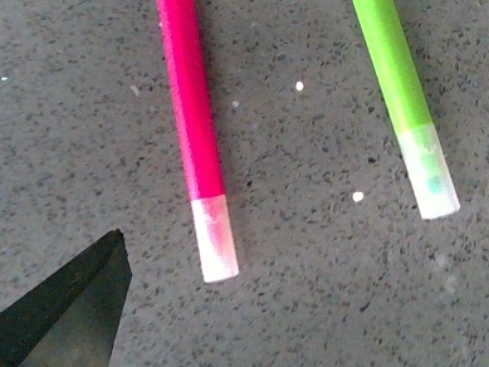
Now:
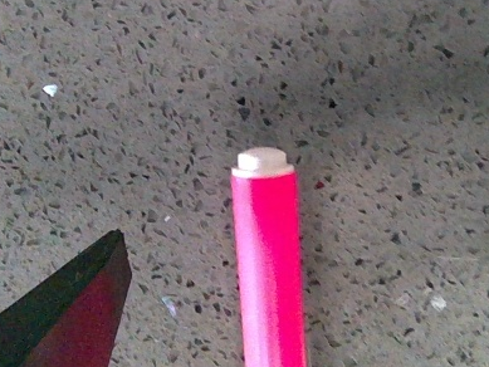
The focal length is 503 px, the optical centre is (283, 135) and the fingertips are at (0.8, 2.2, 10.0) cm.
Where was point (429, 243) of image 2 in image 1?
[270, 22]
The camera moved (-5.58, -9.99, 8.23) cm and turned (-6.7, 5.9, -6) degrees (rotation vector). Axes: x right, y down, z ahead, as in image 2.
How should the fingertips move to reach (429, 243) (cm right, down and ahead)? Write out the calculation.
Same point in image 1: (270, 22)
Lens distortion: small
With the camera's turn undone = (270, 22) rotated by (6.7, -5.9, 6) degrees = (232, -46)
Parallax in y = -46 - 243 = -289 px
Pixels from centre = -46 - 135 = -181 px
Depth = (focal length * move down - pixels from centre * move ahead) / parallax = (503 * (-9.99) - (-181) * 8.23) / (-289) = (-5024.97 - (-1489.63)) / (-289) = -3535.34 / (-289) = 12.2 cm
Right of the camera = (x - centre x) * depth / focal length = (429 - 283) * 12.2 / 503 = 3.5 cm
Down from the camera = (y - centre y) * depth / focal length = (243 - 135) * 12.2 / 503 = 2.6 cm
Offset = (right, down, depth) - fingertips = (3.5, 2.6, 12.2) - (0.8, 2.2, 10.0) = (2.7, 0.4, 2.2) cm
Would the fingertips close on that exact spot? no
